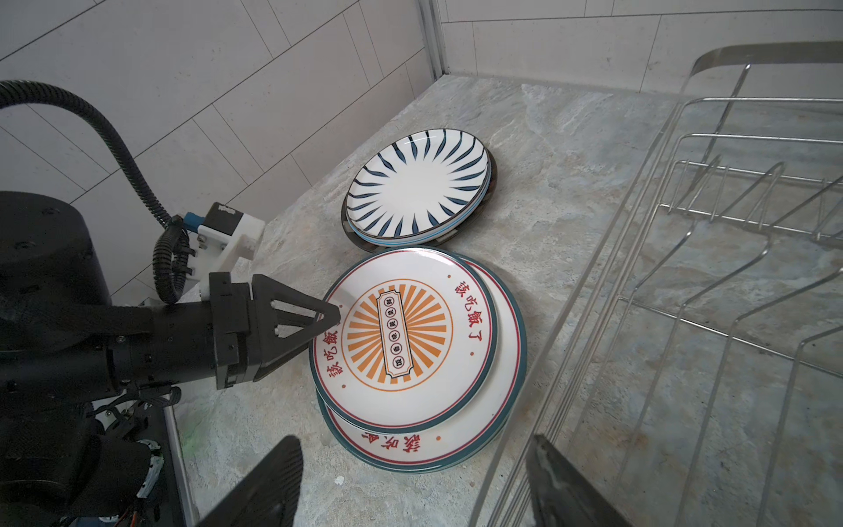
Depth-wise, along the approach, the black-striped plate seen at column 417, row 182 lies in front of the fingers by 37 cm.
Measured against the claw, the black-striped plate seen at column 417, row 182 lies right.
